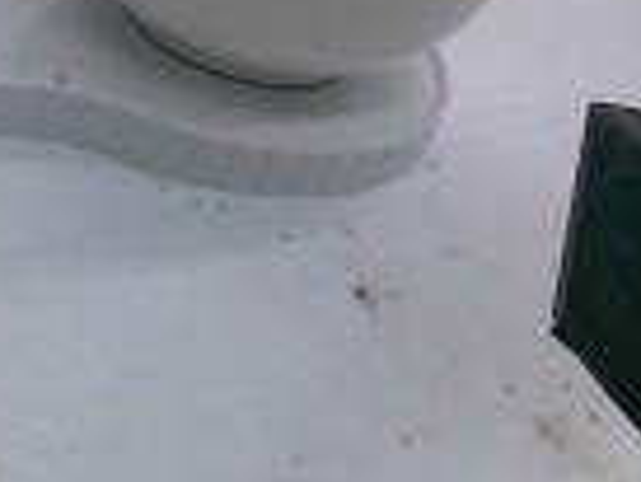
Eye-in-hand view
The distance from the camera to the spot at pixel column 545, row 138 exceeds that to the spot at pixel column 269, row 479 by 16.5 centimetres.
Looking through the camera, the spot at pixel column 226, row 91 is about 28.4 centimetres away.
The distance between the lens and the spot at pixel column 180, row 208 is 25.8 centimetres.
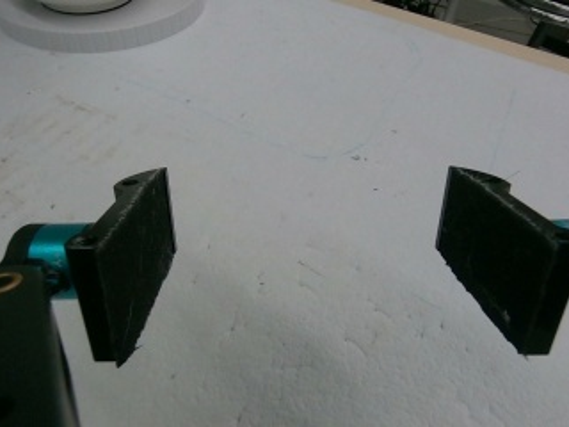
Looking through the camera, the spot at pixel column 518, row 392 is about 14.7 centimetres away.
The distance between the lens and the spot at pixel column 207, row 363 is 14.6 centimetres.
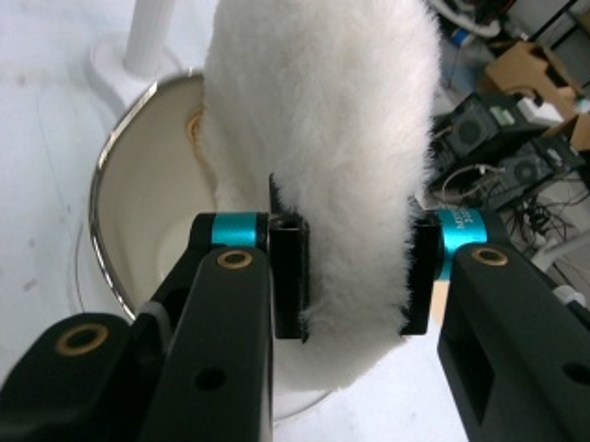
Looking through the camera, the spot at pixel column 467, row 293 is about 6.8 centimetres away.
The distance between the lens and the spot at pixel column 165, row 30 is 23.3 centimetres.
